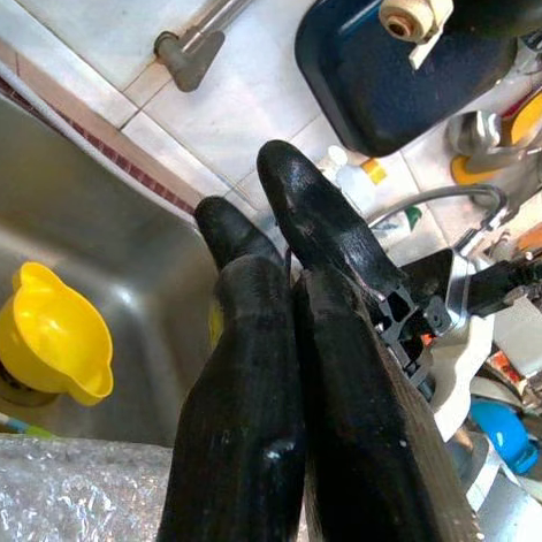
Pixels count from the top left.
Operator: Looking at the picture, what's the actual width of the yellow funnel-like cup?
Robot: About 119 millimeters.
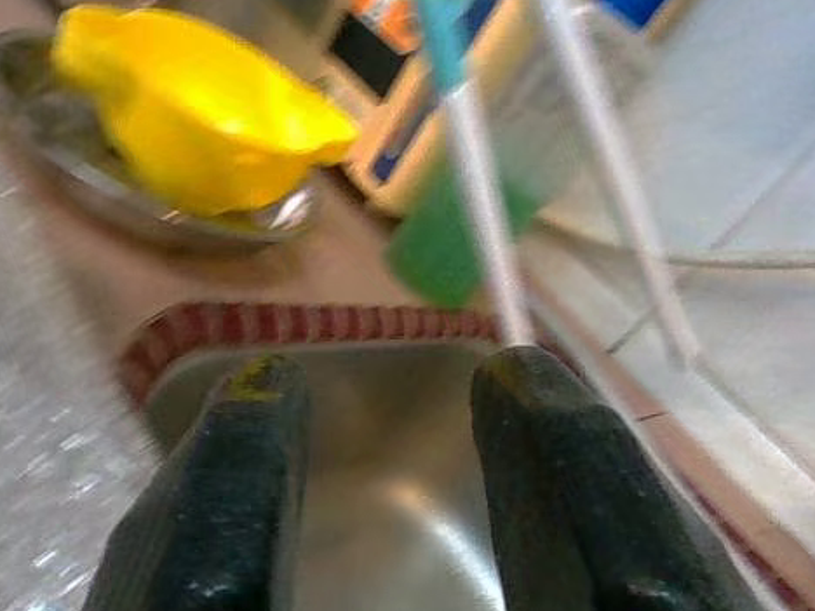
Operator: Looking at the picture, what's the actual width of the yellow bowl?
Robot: About 120 millimeters.
